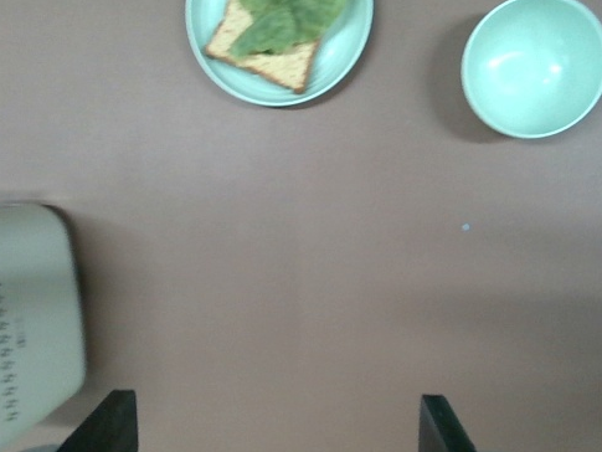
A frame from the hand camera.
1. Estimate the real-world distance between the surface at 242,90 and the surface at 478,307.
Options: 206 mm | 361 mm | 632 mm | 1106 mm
361 mm
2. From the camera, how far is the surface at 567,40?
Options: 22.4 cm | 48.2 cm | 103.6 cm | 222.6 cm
48.2 cm
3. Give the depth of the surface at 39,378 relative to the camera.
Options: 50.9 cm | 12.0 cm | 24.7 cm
50.9 cm
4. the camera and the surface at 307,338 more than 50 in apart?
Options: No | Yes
No
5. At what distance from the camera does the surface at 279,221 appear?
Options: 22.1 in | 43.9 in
22.1 in
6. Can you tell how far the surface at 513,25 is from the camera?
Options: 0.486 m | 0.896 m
0.486 m
